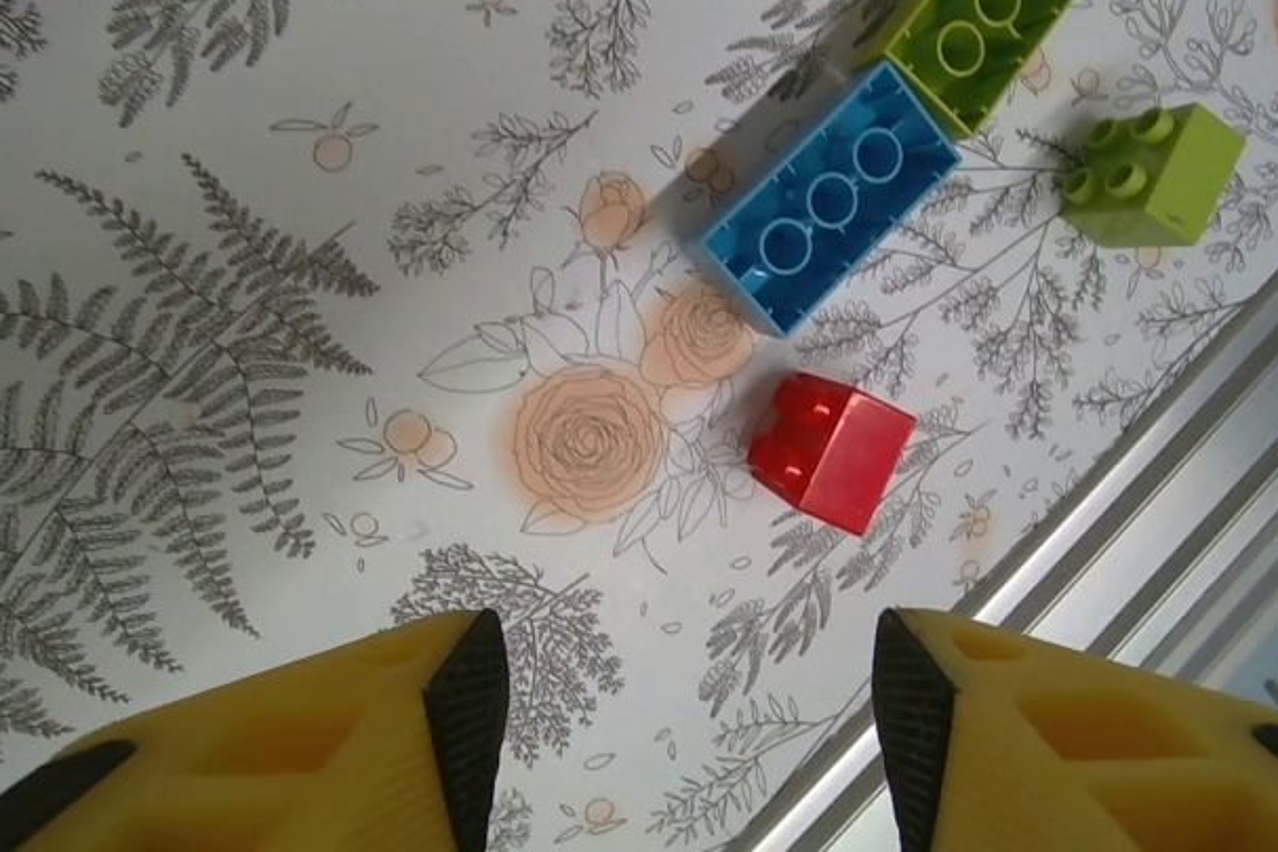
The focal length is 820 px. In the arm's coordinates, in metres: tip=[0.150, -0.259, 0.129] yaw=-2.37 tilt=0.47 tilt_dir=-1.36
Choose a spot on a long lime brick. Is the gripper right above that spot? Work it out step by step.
Long lime brick: pixel (984, 1)
Spot straight below the gripper: (565, 461)
Offset right in the image ≈ 0.106 m
Offset up in the image ≈ 0.115 m
Image right, in the arm's axes = (cos(yaw), sin(yaw)) = (cos(-2.37), sin(-2.37)) = (-0.717, -0.697)
Image up, in the arm's axes = (-sin(yaw), cos(yaw)) = (0.697, -0.717)
Move = offset right × image right + offset up × image up = 0.106 × (-0.717, -0.697) + 0.115 × (0.697, -0.717) = (0.004, -0.156) m
Target = tip + move = (0.150, -0.259) + (0.004, -0.156) = (0.154, -0.415) m
Distance to move = √(0.004² + (-0.156)²) = 0.156 m
Lined up (within 0.02 m)? 0.156 ≥ 0.02, so no
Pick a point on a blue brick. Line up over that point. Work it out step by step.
Blue brick: pixel (826, 200)
Spot straight below the gripper: (565, 461)
Offset right in the image ≈ 0.063 m
Offset up in the image ≈ 0.063 m
Image right, in the arm's axes = (cos(yaw), sin(yaw)) = (cos(-2.37), sin(-2.37)) = (-0.717, -0.697)
Image up, in the arm's axes = (-sin(yaw), cos(yaw)) = (0.697, -0.717)
Move = offset right × image right + offset up × image up = 0.063 × (-0.717, -0.697) + 0.063 × (0.697, -0.717) = (-0.001, -0.089) m
Target = tip + move = (0.150, -0.259) + (-0.001, -0.089) = (0.149, -0.348) m
Distance to move = √((-0.001)² + (-0.089)²) = 0.089 m
Lined up before the move (within 0.02 m)? 0.089 ≥ 0.02, so no
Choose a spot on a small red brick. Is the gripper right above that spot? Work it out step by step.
Small red brick: pixel (832, 453)
Spot straight below the gripper: (565, 461)
Offset right in the image ≈ 0.058 m
Offset up in the image ≈ 0.004 m
Image right, in the arm's axes = (cos(yaw), sin(yaw)) = (cos(-2.37), sin(-2.37)) = (-0.717, -0.697)
Image up, in the arm's axes = (-sin(yaw), cos(yaw)) = (0.697, -0.717)
Move = offset right × image right + offset up × image up = 0.058 × (-0.717, -0.697) + 0.004 × (0.697, -0.717) = (-0.039, -0.043) m
Target = tip + move = (0.150, -0.259) + (-0.039, -0.043) = (0.111, -0.302) m
Distance to move = √((-0.039)² + (-0.043)²) = 0.058 m
Lined up (within 0.02 m)? 0.058 ≥ 0.02, so no
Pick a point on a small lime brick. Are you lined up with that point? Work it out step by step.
Small lime brick: pixel (1148, 173)
Spot straight below the gripper: (565, 461)
Offset right in the image ≈ 0.146 m
Offset up in the image ≈ 0.070 m
Image right, in the arm's axes = (cos(yaw), sin(yaw)) = (cos(-2.37), sin(-2.37)) = (-0.717, -0.697)
Image up, in the arm's axes = (-sin(yaw), cos(yaw)) = (0.697, -0.717)
Move = offset right × image right + offset up × image up = 0.146 × (-0.717, -0.697) + 0.070 × (0.697, -0.717) = (-0.056, -0.152) m
Target = tip + move = (0.150, -0.259) + (-0.056, -0.152) = (0.094, -0.411) m
Distance to move = √((-0.056)² + (-0.152)²) = 0.162 m
Lined up (within 0.02 m)? 0.162 ≥ 0.02, so no
